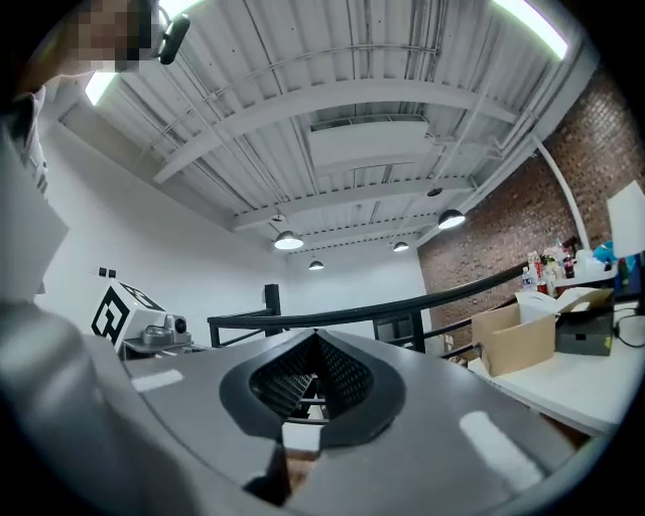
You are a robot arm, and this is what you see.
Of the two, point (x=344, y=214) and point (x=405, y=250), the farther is point (x=405, y=250).
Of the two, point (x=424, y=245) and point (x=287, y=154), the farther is point (x=424, y=245).
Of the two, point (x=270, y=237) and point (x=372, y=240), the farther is point (x=372, y=240).
